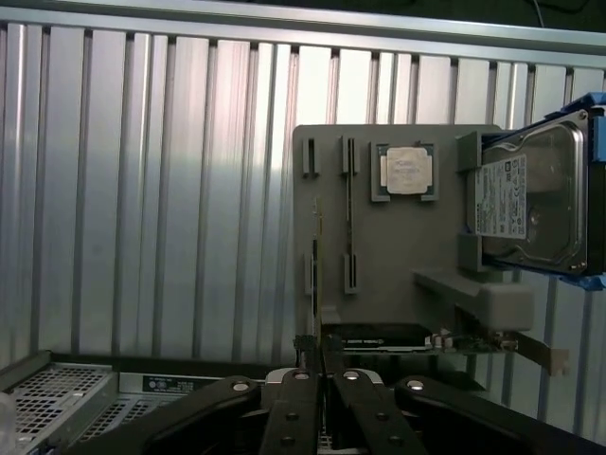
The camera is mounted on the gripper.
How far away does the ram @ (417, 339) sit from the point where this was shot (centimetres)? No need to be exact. 29 centimetres
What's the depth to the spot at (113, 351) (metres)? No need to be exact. 0.37 metres
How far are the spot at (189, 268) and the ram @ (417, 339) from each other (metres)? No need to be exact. 0.22 metres
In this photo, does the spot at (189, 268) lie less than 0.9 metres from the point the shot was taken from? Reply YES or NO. YES
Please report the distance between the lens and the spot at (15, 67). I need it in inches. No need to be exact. 14 inches
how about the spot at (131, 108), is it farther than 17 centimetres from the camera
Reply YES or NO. YES
